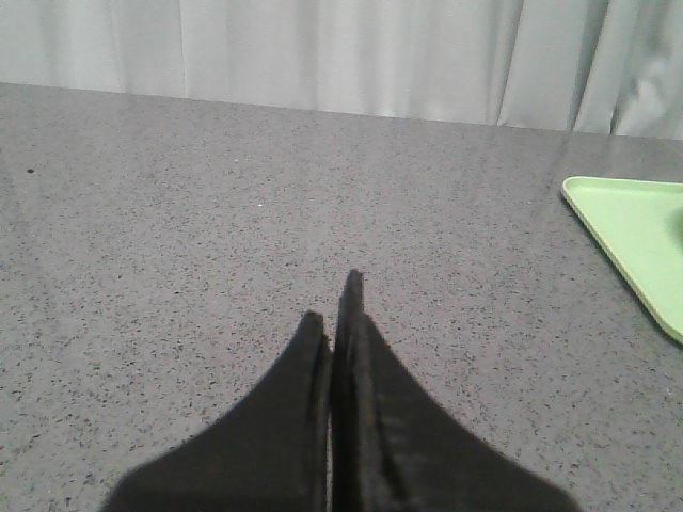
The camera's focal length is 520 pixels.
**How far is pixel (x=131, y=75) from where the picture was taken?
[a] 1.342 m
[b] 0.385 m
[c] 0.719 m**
c

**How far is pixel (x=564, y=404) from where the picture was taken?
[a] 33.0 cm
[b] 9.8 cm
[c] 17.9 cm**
a

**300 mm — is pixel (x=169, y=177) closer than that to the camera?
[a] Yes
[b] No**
b

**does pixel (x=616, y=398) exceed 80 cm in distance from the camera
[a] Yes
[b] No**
b

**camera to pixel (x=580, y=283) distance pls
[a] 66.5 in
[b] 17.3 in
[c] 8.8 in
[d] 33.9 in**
b

